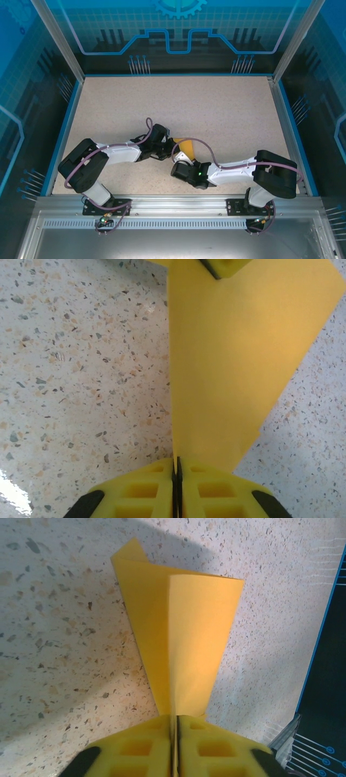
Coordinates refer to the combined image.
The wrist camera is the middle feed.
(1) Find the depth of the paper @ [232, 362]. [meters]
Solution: 0.123 m.
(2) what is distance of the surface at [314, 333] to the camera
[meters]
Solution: 0.154 m.
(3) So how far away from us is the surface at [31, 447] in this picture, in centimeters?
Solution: 9.0 cm.
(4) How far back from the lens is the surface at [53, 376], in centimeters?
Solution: 9.5 cm.
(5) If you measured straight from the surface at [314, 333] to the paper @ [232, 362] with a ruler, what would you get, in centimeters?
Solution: 7.9 cm.
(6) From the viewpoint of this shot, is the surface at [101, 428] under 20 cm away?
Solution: Yep.
